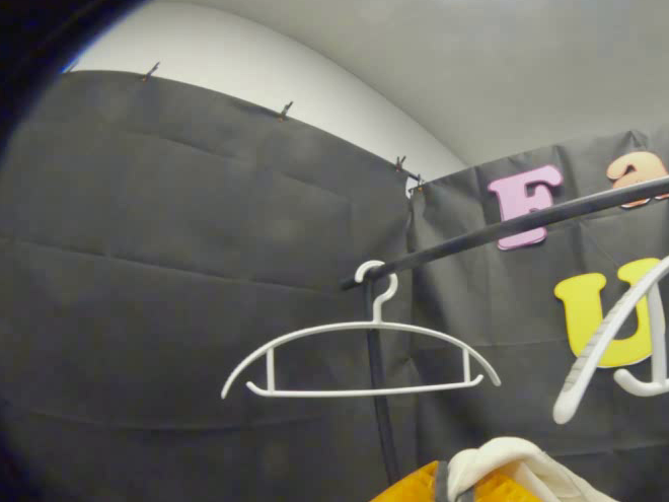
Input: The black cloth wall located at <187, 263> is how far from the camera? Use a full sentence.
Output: The black cloth wall located at <187, 263> lies at roughly 74.8 cm from the camera.
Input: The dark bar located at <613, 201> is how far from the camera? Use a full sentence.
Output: The dark bar located at <613, 201> lies at roughly 20.4 cm from the camera.
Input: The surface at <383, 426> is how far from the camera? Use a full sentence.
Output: The surface at <383, 426> lies at roughly 38.5 cm from the camera.
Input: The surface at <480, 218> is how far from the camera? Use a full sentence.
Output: The surface at <480, 218> lies at roughly 108.1 cm from the camera.
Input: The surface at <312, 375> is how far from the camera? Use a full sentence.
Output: The surface at <312, 375> lies at roughly 81.3 cm from the camera.
